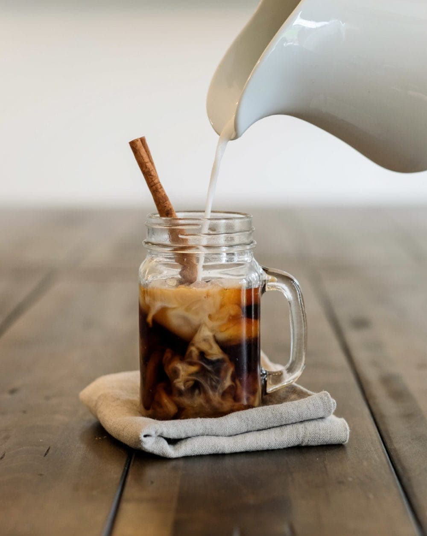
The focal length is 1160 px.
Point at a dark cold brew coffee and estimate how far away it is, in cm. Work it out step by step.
Pixel: (199, 349)
Edge pixels: (192, 417), (204, 283)
Apparent size = sqrt((204 - 192)^2 + (417 - 283)^2) = 135 px
True size ≈ 8.4 cm
Distance from the camera = focal length * true size / apparent size = 1160 * 8.4 / 135 = 72.2 cm
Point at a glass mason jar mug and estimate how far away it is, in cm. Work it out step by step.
Pixel: (208, 318)
Edge pixels: (200, 212), (211, 416)
Apparent size = sqrt((211 - 200)^2 + (416 - 212)^2) = 204 px
True size ≈ 12.9 cm
Distance from the camera = focal length * true size / apparent size = 1160 * 12.9 / 204 = 73.4 cm
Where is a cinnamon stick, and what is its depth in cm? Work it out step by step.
Pixel: (163, 203)
Edge pixels: (136, 138), (193, 282)
Apparent size = sqrt((193 - 136)^2 + (282 - 138)^2) = 155 px
True size ≈ 10.1 cm
Distance from the camera = focal length * true size / apparent size = 1160 * 10.1 / 155 = 75.6 cm
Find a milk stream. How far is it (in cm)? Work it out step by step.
Pixel: (213, 185)
Edge pixels: (197, 279), (230, 119)
Apparent size = sqrt((230 - 197)^2 + (279 - 119)^2) = 163 px
True size ≈ 10.7 cm
Distance from the camera = focal length * true size / apparent size = 1160 * 10.7 / 163 = 76.1 cm
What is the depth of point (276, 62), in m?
0.698
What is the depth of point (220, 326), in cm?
72.5
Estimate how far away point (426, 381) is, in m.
0.831
